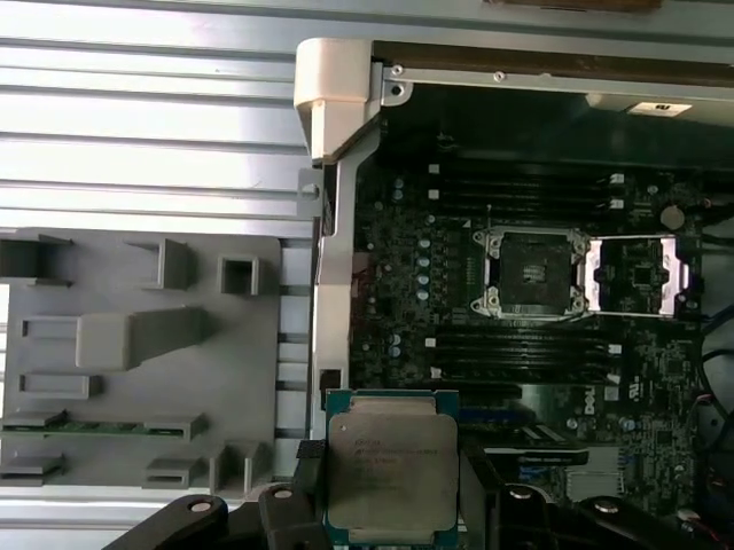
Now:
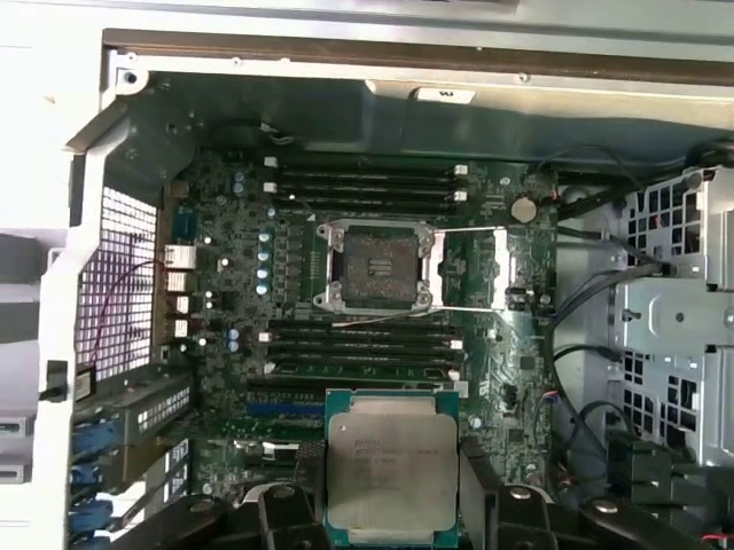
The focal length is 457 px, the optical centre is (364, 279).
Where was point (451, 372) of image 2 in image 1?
[610, 376]
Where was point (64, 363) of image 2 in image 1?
[337, 372]
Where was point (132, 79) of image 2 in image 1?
[396, 91]
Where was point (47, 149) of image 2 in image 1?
[195, 154]
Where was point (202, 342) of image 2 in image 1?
[365, 347]
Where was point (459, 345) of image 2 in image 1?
[617, 349]
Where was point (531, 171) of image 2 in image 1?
[678, 179]
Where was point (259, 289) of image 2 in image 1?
[420, 295]
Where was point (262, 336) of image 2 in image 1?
[428, 341]
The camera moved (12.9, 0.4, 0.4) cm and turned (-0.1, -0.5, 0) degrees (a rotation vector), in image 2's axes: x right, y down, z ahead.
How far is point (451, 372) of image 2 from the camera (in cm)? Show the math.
In image 1: (610, 376)
Lens distortion: small
With the camera's turn undone = (610, 376) rotated by (0.1, 0.5, 0) degrees = (615, 376)
Disparity in x = 615 - 451 = 164 px
Pixels from centre = 615 - 364 = 251 px
Depth = (focal length * move right - pixels from centre * move ahead) / disparity = (457 * 12.9 - 251 * 0.4) / 164 = (5895.3 - 100.4) / 164 = 5794.9 / 164 = 35.3 cm
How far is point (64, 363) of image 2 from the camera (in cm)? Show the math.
In image 1: (337, 372)
Lens distortion: small
With the camera's turn undone = (337, 372) rotated by (0.1, 0.5, 0) degrees = (341, 371)
Disparity in x = 341 - 64 = 277 px
Pixels from centre = 341 - 364 = -23 px
Depth = (focal length * move right - pixels from centre * move ahead) / disparity = (457 * 12.9 - (-23) * 0.4) / 277 = (5895.3 - (-9.2)) / 277 = 5904.5 / 277 = 21.3 cm
